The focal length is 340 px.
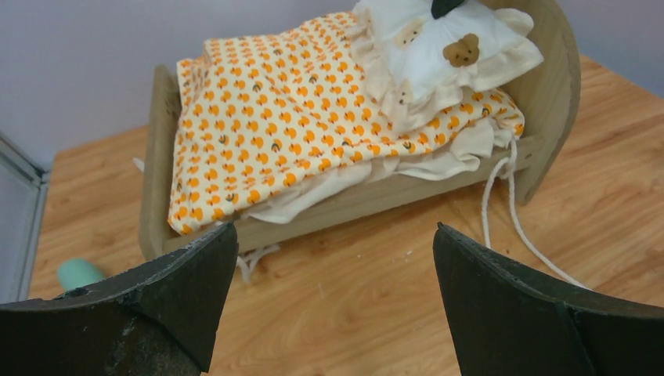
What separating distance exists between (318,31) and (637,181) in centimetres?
54.9

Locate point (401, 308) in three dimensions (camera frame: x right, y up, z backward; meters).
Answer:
(0.079, -0.147, -0.424)

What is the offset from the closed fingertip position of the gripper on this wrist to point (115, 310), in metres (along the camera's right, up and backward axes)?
(-0.043, -0.006, 0.083)

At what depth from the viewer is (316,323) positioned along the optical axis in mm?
420

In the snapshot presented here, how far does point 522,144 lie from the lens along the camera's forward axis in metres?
0.414

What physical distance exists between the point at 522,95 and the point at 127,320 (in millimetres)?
482

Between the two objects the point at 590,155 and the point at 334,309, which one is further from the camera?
the point at 590,155

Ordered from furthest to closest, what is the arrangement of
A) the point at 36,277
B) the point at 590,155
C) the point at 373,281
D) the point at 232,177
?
the point at 590,155 → the point at 36,277 → the point at 373,281 → the point at 232,177

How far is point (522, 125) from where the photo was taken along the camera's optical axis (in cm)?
42.1

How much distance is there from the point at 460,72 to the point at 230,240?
31.7 cm

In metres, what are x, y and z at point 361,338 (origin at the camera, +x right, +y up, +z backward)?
(0.028, -0.177, -0.406)

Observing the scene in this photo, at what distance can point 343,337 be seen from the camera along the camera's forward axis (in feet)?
1.337

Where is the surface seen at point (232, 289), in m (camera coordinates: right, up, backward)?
(-0.143, -0.133, -0.458)

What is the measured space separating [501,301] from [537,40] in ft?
1.329

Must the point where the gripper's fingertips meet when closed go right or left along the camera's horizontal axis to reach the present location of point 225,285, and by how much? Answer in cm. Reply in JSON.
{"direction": "left", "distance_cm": 4.3}

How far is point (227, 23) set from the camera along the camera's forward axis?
0.630 m

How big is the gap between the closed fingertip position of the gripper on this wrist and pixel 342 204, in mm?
244

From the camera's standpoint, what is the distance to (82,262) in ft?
1.511

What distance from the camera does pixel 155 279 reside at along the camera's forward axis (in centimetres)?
8.4

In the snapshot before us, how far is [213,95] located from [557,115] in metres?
0.425

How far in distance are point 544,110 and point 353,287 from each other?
32.3 cm

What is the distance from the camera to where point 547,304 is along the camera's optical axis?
0.229ft

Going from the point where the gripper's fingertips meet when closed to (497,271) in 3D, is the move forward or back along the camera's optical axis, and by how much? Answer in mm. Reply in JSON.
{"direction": "back", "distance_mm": 57}

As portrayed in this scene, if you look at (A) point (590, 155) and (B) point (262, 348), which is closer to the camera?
(B) point (262, 348)

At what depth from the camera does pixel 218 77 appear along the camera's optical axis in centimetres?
45.3

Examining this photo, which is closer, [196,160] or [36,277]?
[196,160]

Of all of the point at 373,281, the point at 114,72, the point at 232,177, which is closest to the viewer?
the point at 232,177
